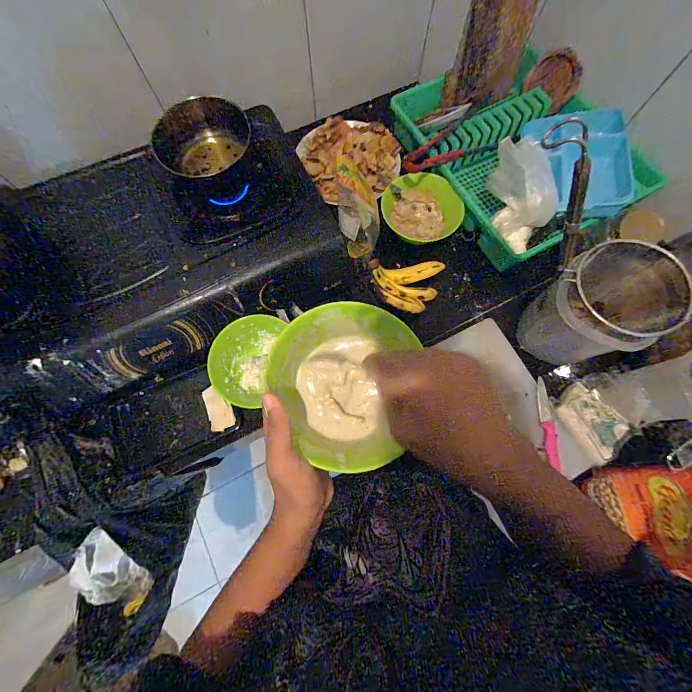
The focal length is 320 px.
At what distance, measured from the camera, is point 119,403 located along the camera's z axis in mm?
540

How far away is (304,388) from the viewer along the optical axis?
1.091 ft

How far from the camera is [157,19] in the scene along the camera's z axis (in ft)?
1.86

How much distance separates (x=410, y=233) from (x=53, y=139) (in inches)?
25.28

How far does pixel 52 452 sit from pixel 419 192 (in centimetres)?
77.5

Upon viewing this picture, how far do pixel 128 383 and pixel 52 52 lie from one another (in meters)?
0.54

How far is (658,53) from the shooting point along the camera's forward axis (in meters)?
0.58

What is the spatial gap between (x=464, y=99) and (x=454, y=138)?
124 mm

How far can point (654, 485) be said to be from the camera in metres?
0.43

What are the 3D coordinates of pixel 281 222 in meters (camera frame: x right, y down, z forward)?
(-0.111, -0.214, 0.557)

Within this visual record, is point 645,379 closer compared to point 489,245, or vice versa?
point 645,379

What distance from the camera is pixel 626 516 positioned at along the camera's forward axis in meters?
0.46

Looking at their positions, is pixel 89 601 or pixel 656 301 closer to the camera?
pixel 656 301

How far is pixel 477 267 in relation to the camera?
24.87 inches

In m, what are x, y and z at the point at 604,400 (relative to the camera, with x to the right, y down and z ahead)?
(0.429, 0.091, 0.535)

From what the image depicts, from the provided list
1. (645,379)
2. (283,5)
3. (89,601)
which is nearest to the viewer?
(645,379)

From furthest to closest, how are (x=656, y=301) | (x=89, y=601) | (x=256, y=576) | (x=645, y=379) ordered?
(x=89, y=601) > (x=645, y=379) > (x=656, y=301) > (x=256, y=576)

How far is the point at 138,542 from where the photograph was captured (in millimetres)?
571

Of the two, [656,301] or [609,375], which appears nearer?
[656,301]

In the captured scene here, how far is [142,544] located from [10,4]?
0.85m

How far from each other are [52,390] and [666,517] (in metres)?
0.87

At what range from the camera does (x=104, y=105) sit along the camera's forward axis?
0.58 m

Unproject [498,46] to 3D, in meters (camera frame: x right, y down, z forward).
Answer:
(0.306, -0.603, 0.648)
